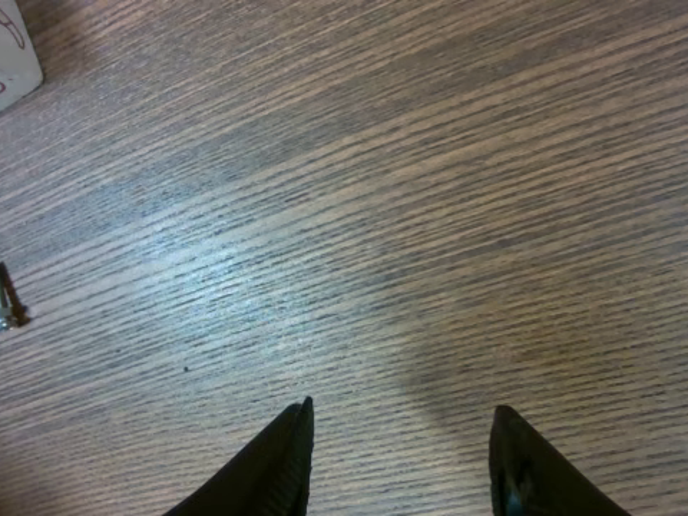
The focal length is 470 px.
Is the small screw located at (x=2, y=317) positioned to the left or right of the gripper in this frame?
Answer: left
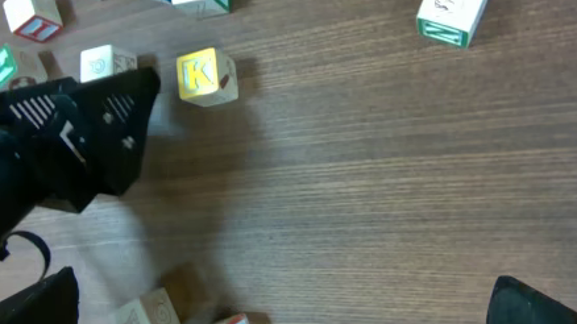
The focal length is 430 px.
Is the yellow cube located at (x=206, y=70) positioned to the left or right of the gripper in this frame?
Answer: left
